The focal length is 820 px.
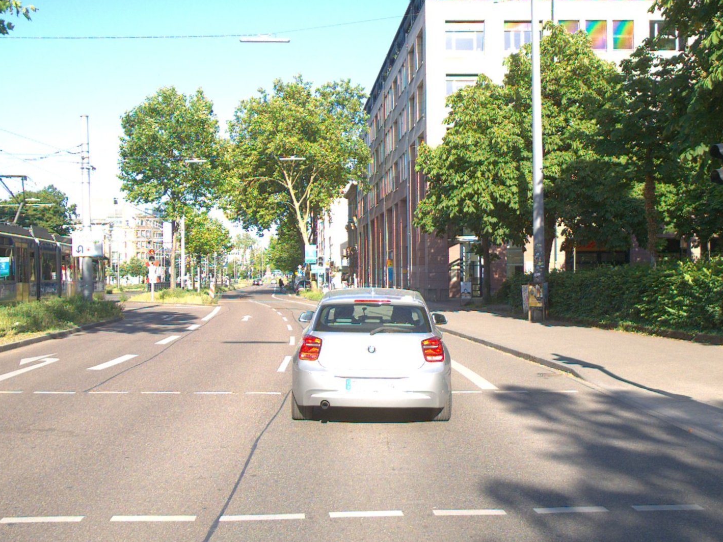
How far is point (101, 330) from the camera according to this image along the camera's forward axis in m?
26.5

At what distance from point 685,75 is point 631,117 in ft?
19.1

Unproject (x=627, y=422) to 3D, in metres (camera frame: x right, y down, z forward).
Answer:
(3.00, 1.63, 9.23)

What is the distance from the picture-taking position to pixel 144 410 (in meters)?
10.1

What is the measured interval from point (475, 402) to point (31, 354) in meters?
10.7

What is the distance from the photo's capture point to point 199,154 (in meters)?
52.5

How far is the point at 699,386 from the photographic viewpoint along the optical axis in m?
11.8

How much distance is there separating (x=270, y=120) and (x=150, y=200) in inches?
857

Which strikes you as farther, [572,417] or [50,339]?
[50,339]

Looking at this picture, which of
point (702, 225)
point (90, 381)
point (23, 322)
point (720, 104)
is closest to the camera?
point (90, 381)

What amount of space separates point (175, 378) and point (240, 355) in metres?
4.24

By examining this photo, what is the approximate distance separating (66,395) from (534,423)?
20.8 ft

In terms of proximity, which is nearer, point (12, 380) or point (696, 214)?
point (12, 380)

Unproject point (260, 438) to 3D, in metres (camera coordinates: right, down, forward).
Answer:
(-1.03, 1.62, 8.38)

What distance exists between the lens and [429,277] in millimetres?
52084

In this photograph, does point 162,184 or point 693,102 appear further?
point 162,184

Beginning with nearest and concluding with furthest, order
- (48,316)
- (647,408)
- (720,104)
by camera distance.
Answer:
1. (647,408)
2. (720,104)
3. (48,316)

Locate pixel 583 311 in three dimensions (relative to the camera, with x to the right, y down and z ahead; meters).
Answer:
(6.88, 1.20, 25.42)

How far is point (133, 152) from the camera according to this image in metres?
51.5

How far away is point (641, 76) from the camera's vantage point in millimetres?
23463

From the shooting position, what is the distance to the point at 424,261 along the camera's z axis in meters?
55.9

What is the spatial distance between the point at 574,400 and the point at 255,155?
63.7m

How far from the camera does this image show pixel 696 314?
60.0 ft
